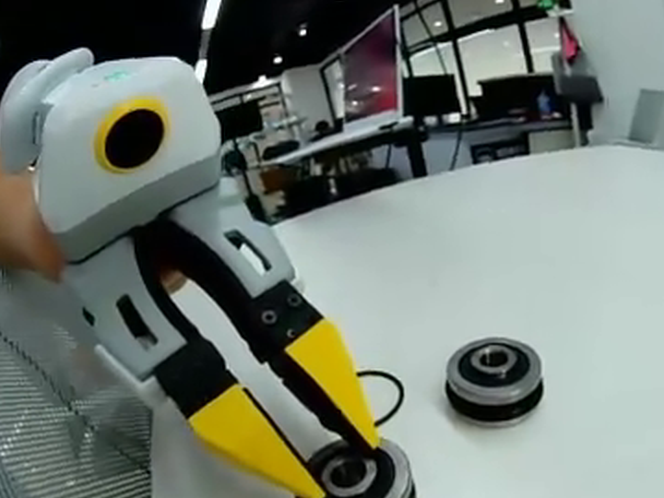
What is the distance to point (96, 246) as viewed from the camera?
0.137m

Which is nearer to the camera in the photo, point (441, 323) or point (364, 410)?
point (364, 410)

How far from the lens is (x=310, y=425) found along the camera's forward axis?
0.560ft

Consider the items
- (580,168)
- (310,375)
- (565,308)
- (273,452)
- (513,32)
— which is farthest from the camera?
(513,32)

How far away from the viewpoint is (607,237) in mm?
296

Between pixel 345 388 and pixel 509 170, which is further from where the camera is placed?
pixel 509 170

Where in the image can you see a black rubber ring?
[403, 393]

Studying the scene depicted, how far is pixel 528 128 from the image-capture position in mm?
2001

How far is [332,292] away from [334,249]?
115 millimetres

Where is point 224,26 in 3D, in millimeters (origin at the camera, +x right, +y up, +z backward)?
(-1194, 2479, -3649)

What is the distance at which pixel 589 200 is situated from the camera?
40.9cm

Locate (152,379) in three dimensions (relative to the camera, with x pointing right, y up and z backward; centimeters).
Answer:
(-6.2, -4.0, -11.7)

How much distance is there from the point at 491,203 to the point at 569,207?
0.327ft

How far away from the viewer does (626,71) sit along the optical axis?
5.428 ft

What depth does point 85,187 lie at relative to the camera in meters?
0.117

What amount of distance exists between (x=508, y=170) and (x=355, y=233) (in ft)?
1.216

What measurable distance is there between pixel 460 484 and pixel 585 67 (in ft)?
8.751

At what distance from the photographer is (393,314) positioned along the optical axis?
0.828ft
